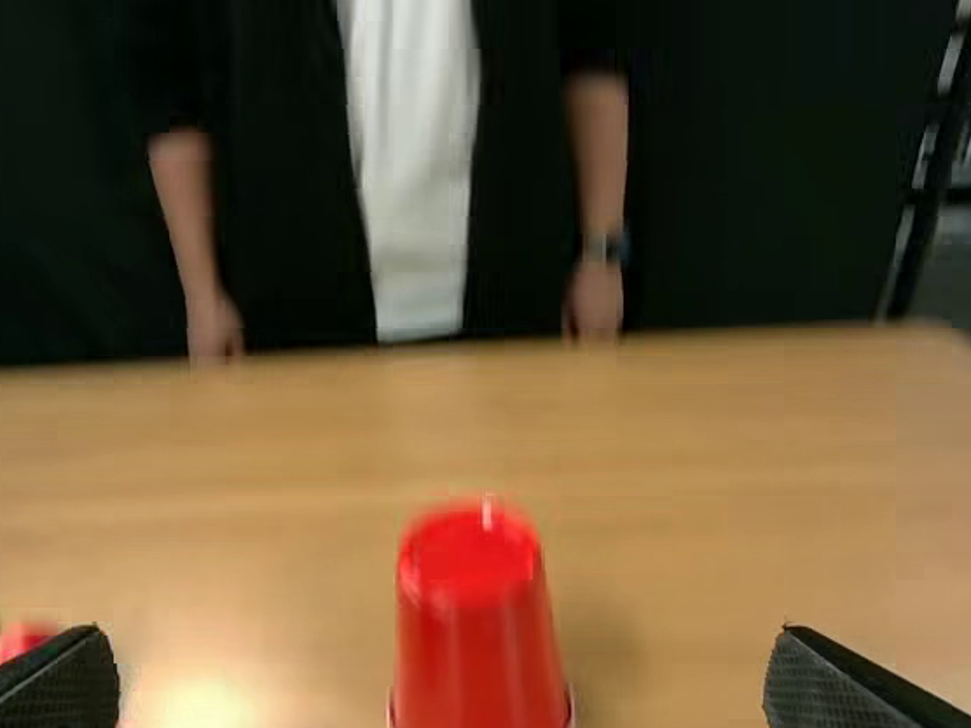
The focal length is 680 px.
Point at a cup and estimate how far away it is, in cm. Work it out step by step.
Position in the image: (481, 704)
Endpoints: (396, 666), (552, 634)
Apparent size = √((552 - 396)² + (666 - 634)²) = 159 px
True size ≈ 7.3 cm
Depth = focal length · true size / apparent size = 680 · 7.3 / 159 = 31.2 cm
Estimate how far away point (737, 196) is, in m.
0.846
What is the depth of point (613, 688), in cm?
36.1
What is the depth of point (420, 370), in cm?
66.5
